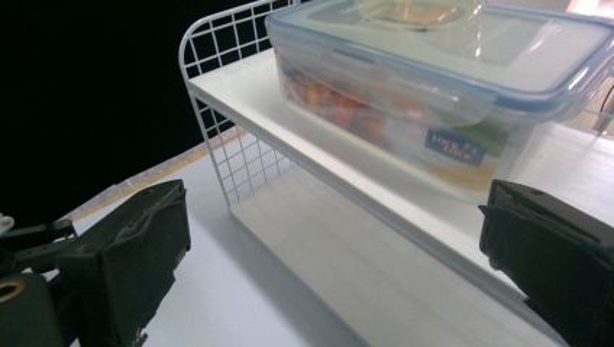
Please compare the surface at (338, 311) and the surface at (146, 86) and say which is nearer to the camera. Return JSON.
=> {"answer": "surface at (338, 311)"}
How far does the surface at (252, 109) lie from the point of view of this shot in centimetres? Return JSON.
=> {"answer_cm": 26.3}
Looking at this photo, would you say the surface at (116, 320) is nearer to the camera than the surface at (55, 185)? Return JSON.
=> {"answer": true}
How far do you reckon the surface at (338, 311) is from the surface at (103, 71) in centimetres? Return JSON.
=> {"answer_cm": 109.6}
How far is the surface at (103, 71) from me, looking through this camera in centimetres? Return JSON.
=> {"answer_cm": 102.1}
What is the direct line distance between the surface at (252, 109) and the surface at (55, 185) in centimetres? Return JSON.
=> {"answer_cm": 110.6}
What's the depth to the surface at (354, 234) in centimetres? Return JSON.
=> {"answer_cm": 38.6}
